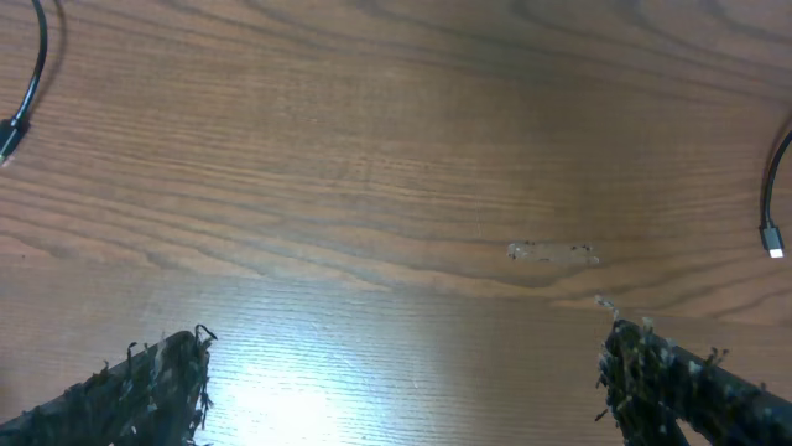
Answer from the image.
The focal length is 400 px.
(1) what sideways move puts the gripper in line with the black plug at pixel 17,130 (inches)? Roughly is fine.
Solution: Close to 12 inches to the left.
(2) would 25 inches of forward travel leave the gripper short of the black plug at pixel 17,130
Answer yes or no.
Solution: no
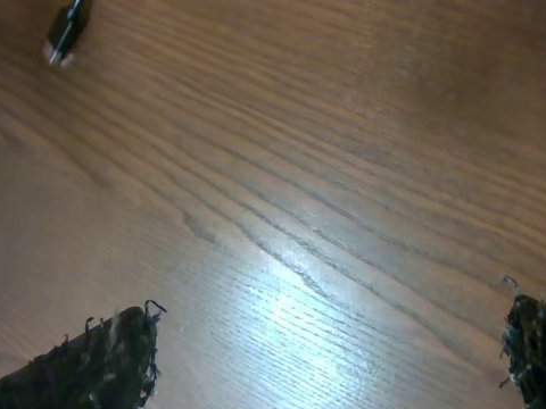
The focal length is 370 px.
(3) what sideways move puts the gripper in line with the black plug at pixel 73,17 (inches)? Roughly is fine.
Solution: Close to 6 inches to the left.
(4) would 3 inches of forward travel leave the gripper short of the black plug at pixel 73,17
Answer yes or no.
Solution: yes
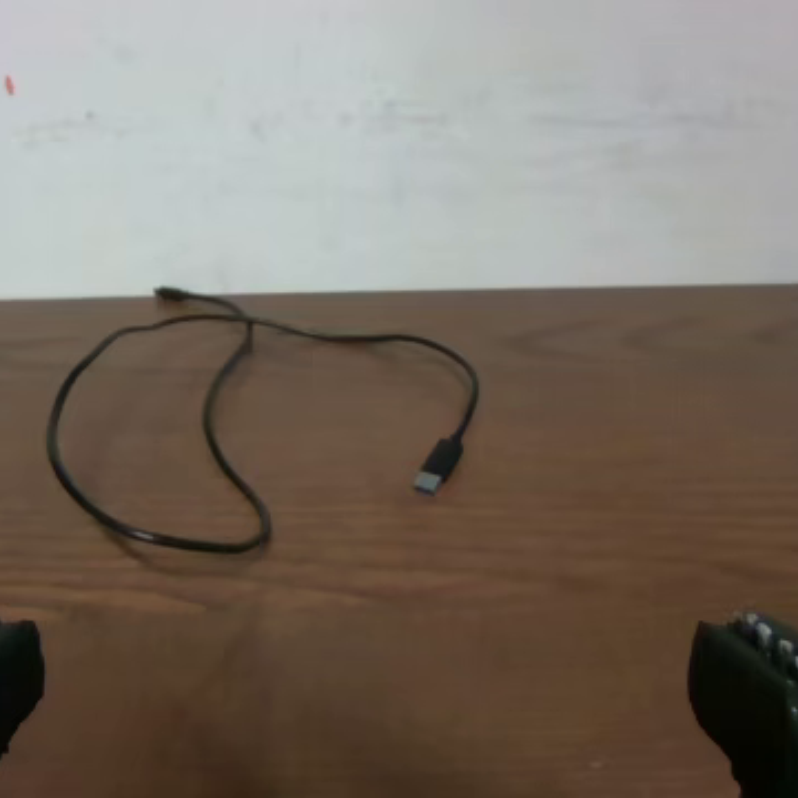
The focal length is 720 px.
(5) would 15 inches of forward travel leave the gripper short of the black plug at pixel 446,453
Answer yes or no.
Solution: no
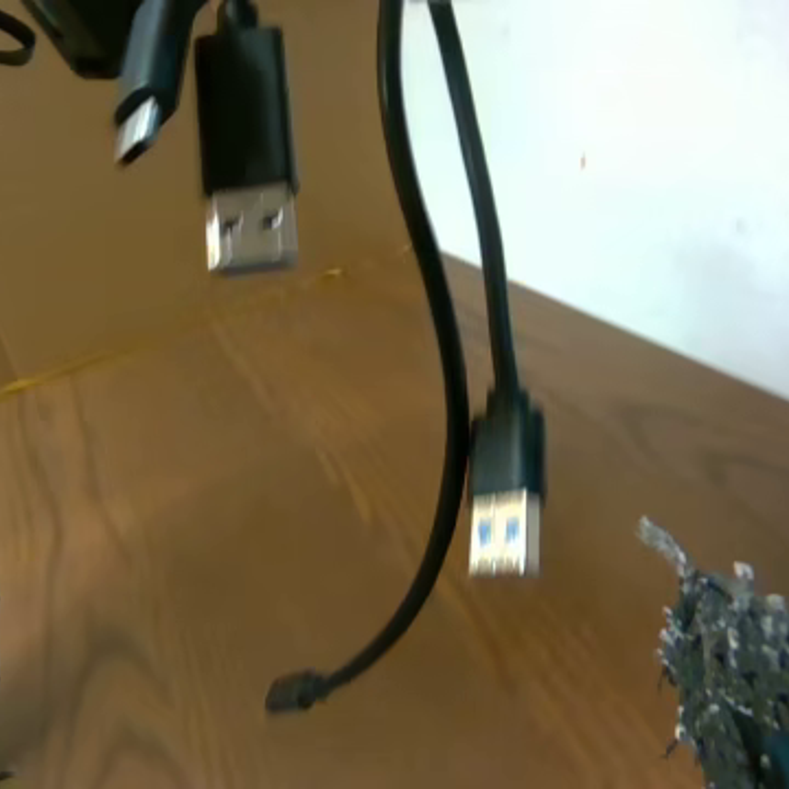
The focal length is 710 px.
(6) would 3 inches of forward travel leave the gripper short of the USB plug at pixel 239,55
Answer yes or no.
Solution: no
